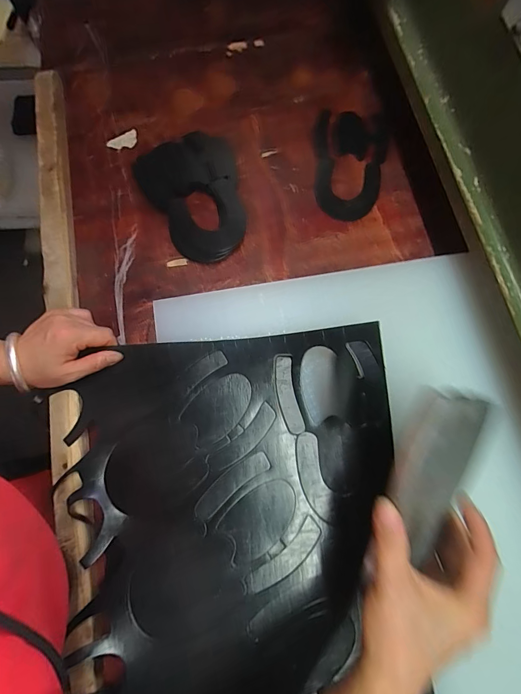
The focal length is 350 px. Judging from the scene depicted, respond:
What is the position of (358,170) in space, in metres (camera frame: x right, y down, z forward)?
(0.139, -0.250, 0.501)

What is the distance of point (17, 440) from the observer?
1.554 feet

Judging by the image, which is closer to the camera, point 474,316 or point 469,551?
point 469,551

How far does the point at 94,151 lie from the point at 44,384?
0.349 m

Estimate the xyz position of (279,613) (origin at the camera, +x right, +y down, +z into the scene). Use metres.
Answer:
(0.018, 0.253, 0.335)

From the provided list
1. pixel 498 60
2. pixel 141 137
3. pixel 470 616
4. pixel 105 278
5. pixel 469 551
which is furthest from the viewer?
pixel 141 137

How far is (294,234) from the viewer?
47.6cm

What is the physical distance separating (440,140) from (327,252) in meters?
0.177

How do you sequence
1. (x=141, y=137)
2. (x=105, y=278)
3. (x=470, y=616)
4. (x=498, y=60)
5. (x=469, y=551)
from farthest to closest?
1. (x=141, y=137)
2. (x=105, y=278)
3. (x=498, y=60)
4. (x=469, y=551)
5. (x=470, y=616)

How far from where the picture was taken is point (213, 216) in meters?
0.474

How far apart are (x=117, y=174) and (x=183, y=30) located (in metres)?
0.295

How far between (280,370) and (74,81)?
55.8 centimetres

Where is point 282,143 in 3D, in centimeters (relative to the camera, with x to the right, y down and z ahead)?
(3.3, -29.6, 51.5)

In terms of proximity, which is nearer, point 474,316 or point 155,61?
point 474,316

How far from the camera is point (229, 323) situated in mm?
406

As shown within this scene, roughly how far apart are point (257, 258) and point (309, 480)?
0.912ft

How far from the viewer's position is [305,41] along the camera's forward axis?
1.834ft

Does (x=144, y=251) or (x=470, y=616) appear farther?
(x=144, y=251)

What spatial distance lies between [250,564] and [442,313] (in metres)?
0.327

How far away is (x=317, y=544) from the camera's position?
1.146 feet

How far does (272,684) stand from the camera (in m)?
0.316

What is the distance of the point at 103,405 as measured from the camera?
15.49 inches

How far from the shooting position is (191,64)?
556mm
